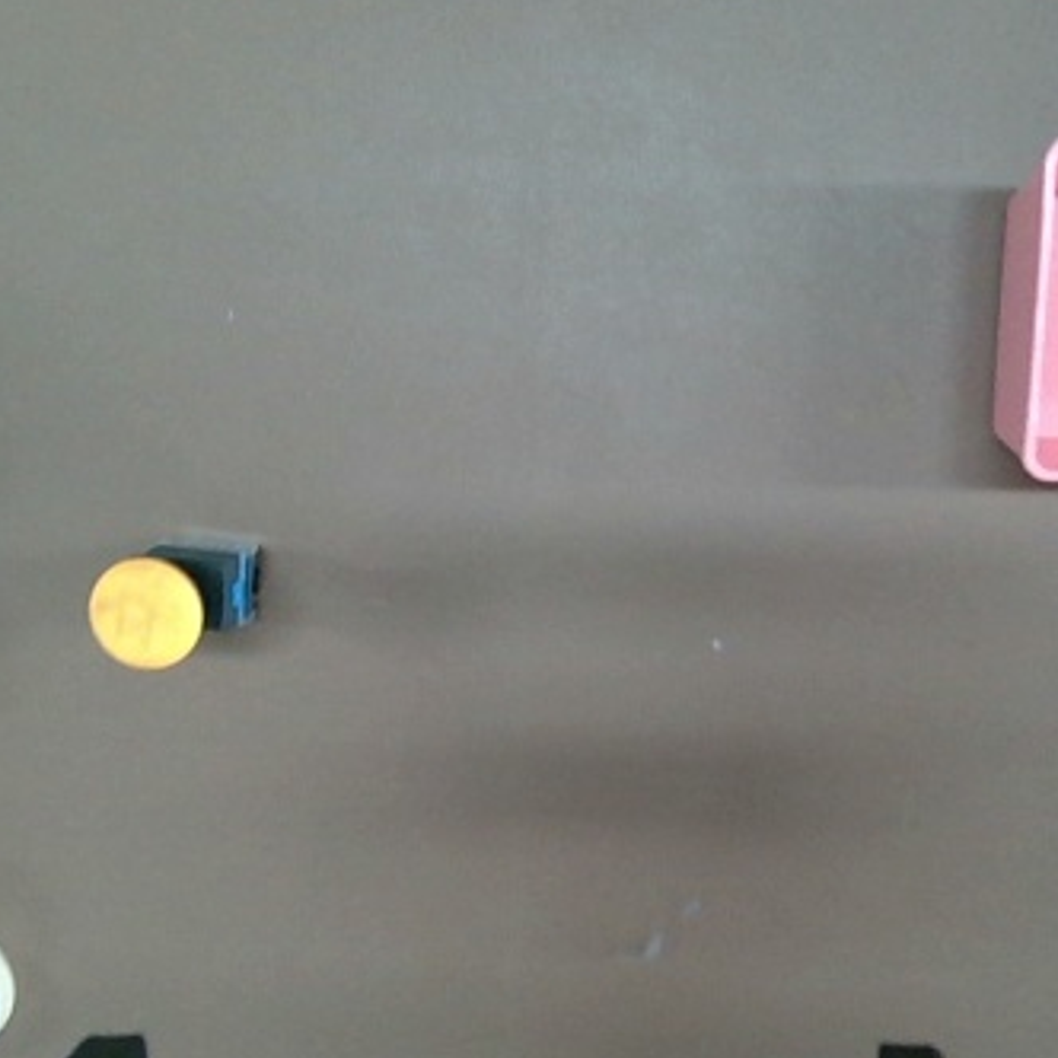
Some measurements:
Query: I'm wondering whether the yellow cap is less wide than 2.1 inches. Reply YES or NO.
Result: YES
